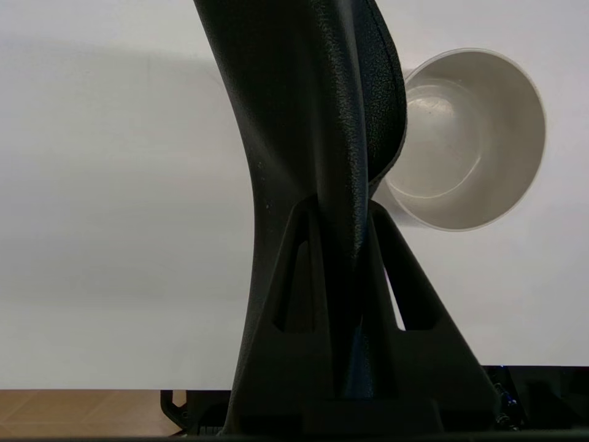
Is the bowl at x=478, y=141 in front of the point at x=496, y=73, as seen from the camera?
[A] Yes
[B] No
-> B
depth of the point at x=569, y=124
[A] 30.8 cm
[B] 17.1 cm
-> A
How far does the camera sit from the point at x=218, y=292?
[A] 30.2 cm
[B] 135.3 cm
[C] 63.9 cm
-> A
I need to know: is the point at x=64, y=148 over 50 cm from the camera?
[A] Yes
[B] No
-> B
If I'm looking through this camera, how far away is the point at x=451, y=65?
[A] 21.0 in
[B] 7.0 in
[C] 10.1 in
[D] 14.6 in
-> C
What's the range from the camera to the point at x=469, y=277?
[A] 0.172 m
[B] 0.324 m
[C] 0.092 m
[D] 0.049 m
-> B
